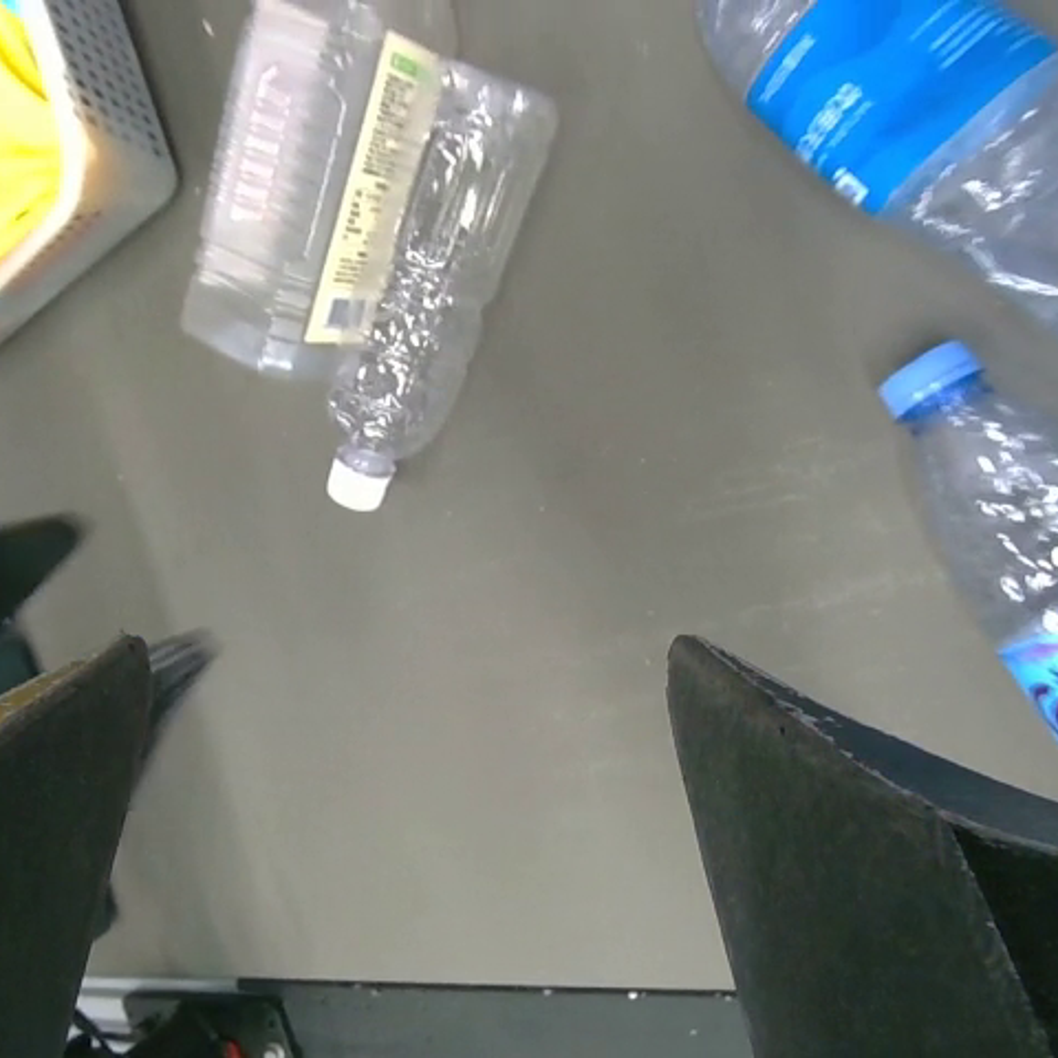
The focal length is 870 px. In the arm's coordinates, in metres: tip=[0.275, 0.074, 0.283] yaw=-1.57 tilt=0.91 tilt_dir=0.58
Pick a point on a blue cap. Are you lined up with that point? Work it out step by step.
Blue cap: at (946, 364)
Going straight down, the gripper lands at: (774, 508)
Offset right in the image ≈ 0.062 m
Offset up in the image ≈ 0.058 m
Image right, in the arm's axes = (cos(yaw), sin(yaw)) = (cos(-1.57), sin(-1.57)) = (0.001, -1.000)
Image up, in the arm's axes = (-sin(yaw), cos(yaw)) = (1.000, 0.001)
Move = offset right × image right + offset up × image up = 0.062 × (0.001, -1.000) + 0.058 × (1.000, 0.001) = (0.058, -0.062) m
Target = tip + move = (0.275, 0.074) + (0.058, -0.062) = (0.333, 0.012) m
Distance to move = √(0.058² + (-0.062)²) = 0.085 m
Lined up (within 0.02 m)? 0.085 ≥ 0.02, so no
